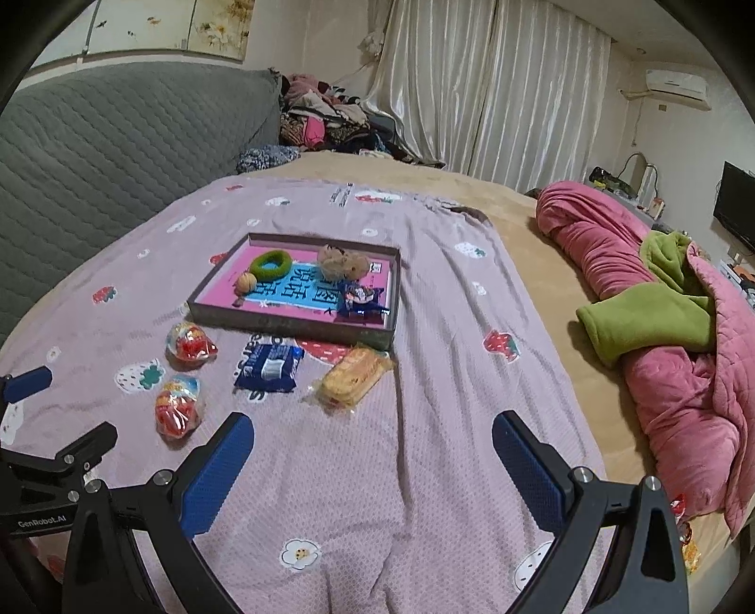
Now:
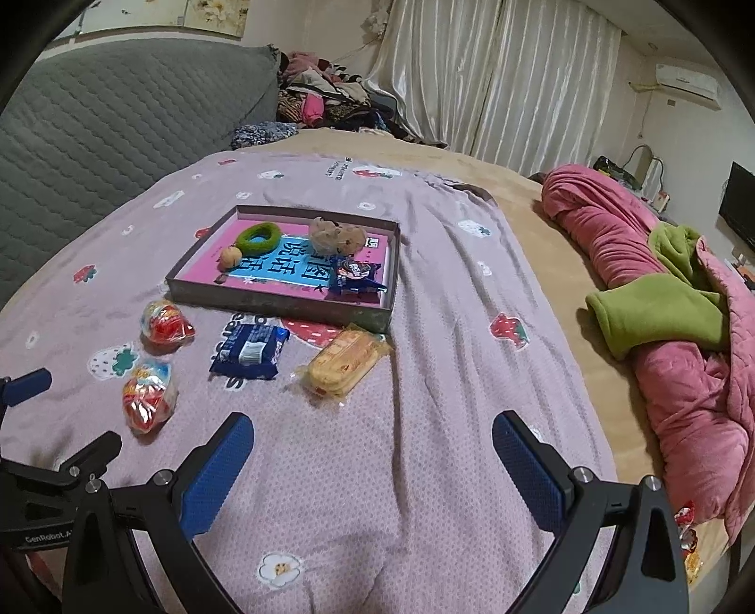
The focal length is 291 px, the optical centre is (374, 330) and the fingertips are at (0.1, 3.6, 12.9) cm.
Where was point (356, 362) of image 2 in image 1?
[364, 376]
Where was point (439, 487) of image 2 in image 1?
[438, 481]
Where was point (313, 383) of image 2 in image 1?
[327, 394]
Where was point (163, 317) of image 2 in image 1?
[189, 337]
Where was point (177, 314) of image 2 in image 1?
[202, 334]
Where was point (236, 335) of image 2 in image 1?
[257, 354]
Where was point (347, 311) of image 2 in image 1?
[355, 331]
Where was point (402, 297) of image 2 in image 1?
[403, 318]
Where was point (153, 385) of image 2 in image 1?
[184, 397]
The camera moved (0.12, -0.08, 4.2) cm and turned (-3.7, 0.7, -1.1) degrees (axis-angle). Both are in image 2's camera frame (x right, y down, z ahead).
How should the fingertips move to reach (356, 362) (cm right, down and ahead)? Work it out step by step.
In image 1: (364, 376)
Lens distortion: small
With the camera's turn undone = (364, 376) rotated by (3.7, -0.7, 1.1) degrees = (360, 357)
Disparity in y = 357 − 362 = -5 px, too small to triangulate
Depth by eye ≈ 25.9 cm
Right of the camera = (x − centre x) × depth ÷ focal length = (356 − 374) × 25.9 ÷ 291 = -1.6 cm
Down from the camera = (y − centre y) × depth ÷ focal length = (362 − 330) × 25.9 ÷ 291 = 2.8 cm
Offset = (right, down, depth) − fingertips = (-1.6, 2.8, 25.9) − (0.1, 3.6, 12.9) = (-1.7, -0.8, 13.0) cm
Would closing now pinch that exact spot? no
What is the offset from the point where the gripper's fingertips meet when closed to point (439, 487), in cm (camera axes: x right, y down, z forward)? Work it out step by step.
In image 1: (438, 481)
Lens distortion: large, but it has little effect on this depth
With the camera's turn undone = (438, 481) rotated by (3.7, -0.7, 1.1) degrees = (430, 459)
Disparity in y = 459 − 487 = -28 px
Pixels from centre = 459 − 330 = 129 px
Depth = (focal length × move down − pixels from centre × move ahead) ÷ disparity = (291 × (-0.08) − 129 × 4.2) ÷ (-28) = (-23.28 − 541.8) ÷ (-28) = -565.08 ÷ (-28) = 20.2 cm
Right of the camera ≈ 5.1 cm
Down from the camera ≈ 12.4 cm
Offset = (right, down, depth) − fingertips = (5.1, 12.4, 20.2) − (0.1, 3.6, 12.9) = (5.0, 8.8, 7.3) cm
Would closing now pinch that exact spot? no
